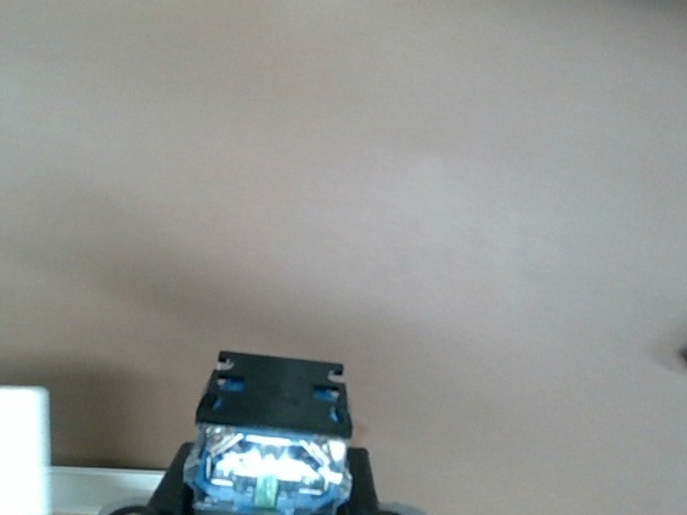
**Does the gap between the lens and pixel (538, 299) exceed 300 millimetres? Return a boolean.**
true

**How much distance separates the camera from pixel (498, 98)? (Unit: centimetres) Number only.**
48.3

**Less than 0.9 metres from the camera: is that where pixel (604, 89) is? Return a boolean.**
true

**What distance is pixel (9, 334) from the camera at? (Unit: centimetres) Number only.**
51.3

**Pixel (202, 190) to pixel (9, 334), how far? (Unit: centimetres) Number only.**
23.7

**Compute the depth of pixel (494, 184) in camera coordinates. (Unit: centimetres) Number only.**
48.4

